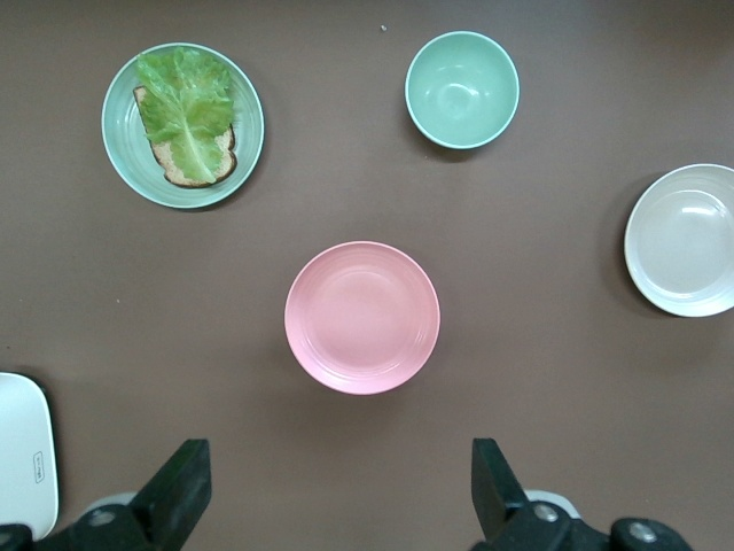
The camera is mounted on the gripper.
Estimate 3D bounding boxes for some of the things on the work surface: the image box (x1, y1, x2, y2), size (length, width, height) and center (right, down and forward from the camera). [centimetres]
green bowl: [405, 31, 520, 149]; [13.4, 13.1, 3.6]; [11.5, -22.7, 55.3] cm
light green plate: [102, 42, 264, 209]; [20.0, 19.9, 1.9]; [-23.1, -18.7, 56.4] cm
pink plate: [286, 241, 440, 395]; [19.4, 19.1, 2.2]; [-0.6, 5.5, 58.0] cm

